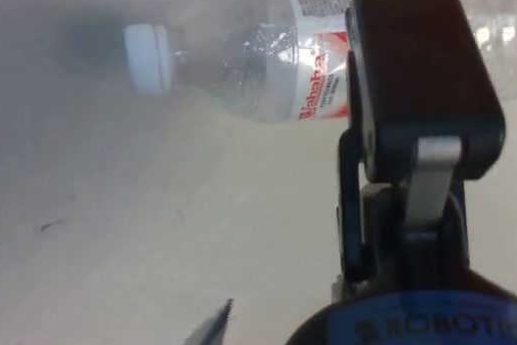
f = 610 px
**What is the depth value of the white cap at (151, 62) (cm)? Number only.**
27.4

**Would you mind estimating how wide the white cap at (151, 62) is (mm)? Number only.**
20

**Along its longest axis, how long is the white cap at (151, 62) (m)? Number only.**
0.031

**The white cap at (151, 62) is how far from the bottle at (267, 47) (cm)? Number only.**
5.2

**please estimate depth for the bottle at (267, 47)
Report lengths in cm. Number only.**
27.2

